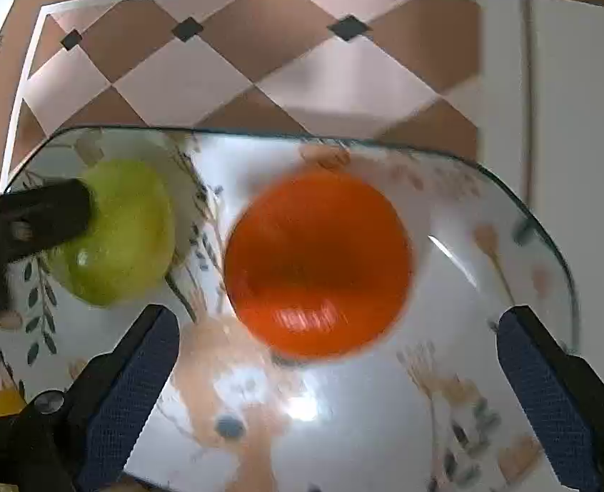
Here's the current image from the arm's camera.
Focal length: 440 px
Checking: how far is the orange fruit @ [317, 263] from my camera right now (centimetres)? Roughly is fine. 13 cm from the camera.
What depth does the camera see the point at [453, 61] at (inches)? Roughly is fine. Roughly 7 in from the viewpoint.
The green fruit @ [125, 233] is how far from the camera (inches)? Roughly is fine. 6 in or so.
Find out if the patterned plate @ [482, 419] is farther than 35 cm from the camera No
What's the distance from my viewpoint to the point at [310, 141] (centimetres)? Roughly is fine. Somewhere near 16 cm.
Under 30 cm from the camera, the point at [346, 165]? Yes
